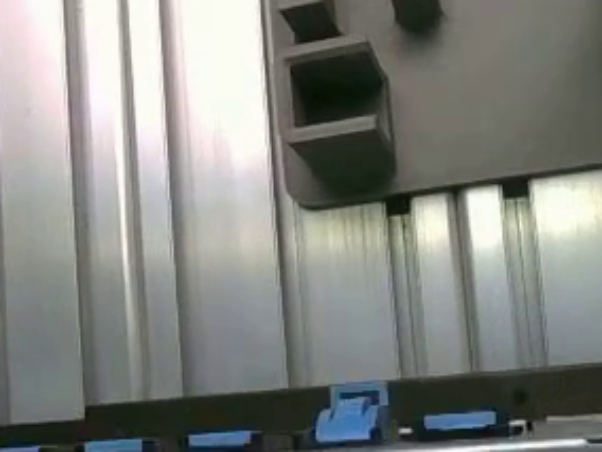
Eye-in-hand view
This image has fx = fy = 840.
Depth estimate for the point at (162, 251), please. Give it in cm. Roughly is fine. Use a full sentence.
In camera coordinates, the point at (162, 251) has a depth of 31 cm.
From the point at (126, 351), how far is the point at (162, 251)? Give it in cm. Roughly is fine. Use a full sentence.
A string stretched from the point at (126, 351) to the point at (162, 251) would measure 4 cm.
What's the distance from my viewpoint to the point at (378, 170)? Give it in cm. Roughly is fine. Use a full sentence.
The z-distance from the camera to the point at (378, 170) is 29 cm.
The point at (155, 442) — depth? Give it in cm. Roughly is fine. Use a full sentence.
Seen from the camera, the point at (155, 442) lies at a depth of 14 cm.
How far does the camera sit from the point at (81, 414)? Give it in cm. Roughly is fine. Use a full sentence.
From where the picture was taken, the point at (81, 414) is about 31 cm away.
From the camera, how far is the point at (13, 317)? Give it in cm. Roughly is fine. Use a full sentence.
The estimated depth of the point at (13, 317) from the camera is 32 cm.
